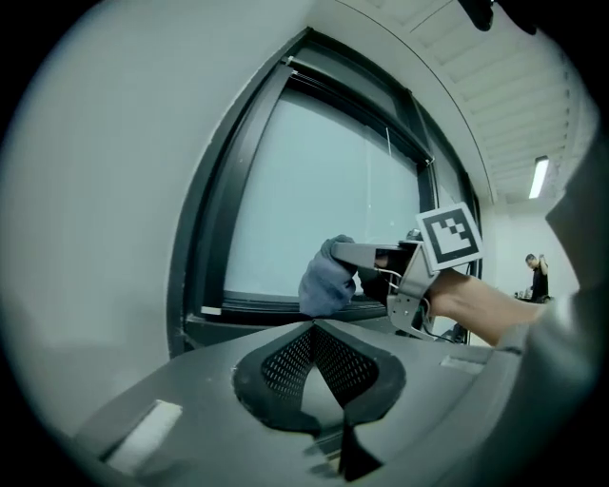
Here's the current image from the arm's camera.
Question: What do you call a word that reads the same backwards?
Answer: A palindrome

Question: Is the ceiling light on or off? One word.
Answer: On

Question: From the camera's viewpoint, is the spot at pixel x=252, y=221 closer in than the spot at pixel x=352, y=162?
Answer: yes

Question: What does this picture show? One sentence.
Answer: A fisheye view from a gripper shows another hand-held gripper with a square black-and-white marker holding a bluish-grey cloth in front of a dark-framed window.

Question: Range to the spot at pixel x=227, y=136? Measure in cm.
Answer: 23.0

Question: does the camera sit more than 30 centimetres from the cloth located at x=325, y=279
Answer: no

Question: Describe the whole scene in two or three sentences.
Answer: A wide fisheye view shows a pale room with a large dark-framed window. An arm reaches in from the right with a gripper that holds a bluish-grey cloth near the window, while another gripper's dark jaws are at the bottom. A person in dark clothing is in the background on the right.

